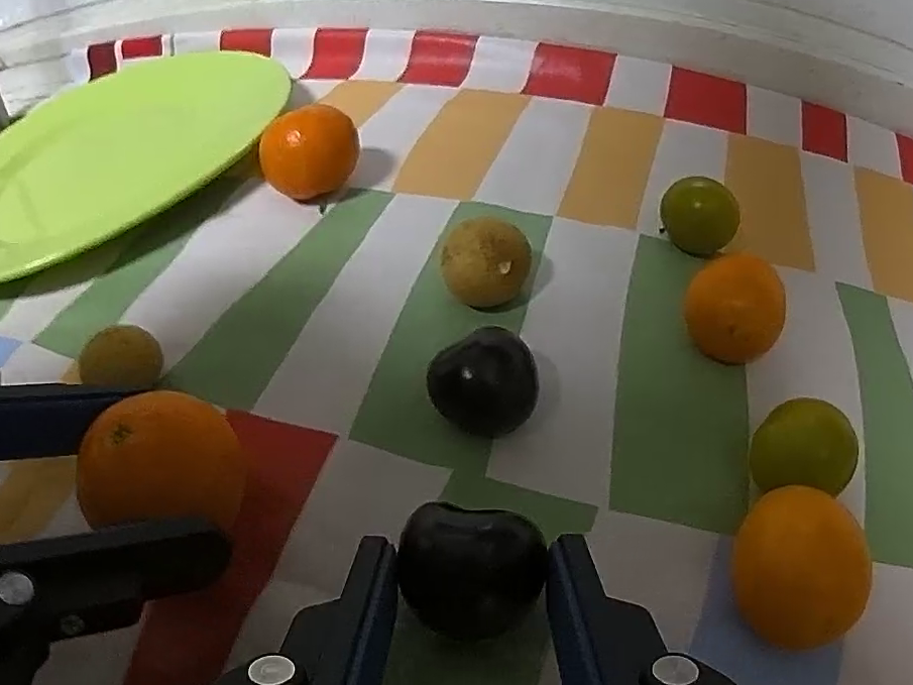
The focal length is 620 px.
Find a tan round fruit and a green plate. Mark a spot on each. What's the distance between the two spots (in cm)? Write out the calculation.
Tan round fruit: at (487, 258), depth: about 17.8 cm
Green plate: at (106, 154), depth: about 27.2 cm
Difference in the image plane: about 21.5 cm
Depth difference = 27.2 - 17.8 = 9.4 cm
Straight-line distance = sqrt(difference in the image plane^2 + depth difference^2) = sqrt(21.5^2 + 9.4^2) = 23.5 cm
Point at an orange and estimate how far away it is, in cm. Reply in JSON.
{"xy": [801, 559], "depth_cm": 11.1}
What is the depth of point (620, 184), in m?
0.239
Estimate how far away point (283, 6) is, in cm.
31.9
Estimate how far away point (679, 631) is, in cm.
12.6
